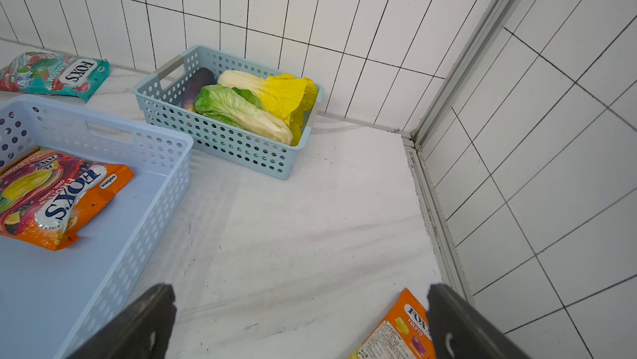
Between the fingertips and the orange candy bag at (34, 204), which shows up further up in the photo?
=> The orange candy bag at (34, 204)
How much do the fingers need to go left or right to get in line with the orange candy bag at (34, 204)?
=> Left by 0.323 metres
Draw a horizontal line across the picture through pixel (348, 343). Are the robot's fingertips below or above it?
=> Above
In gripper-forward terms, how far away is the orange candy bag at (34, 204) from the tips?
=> 0.188 metres
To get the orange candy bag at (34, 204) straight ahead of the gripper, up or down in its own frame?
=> Down
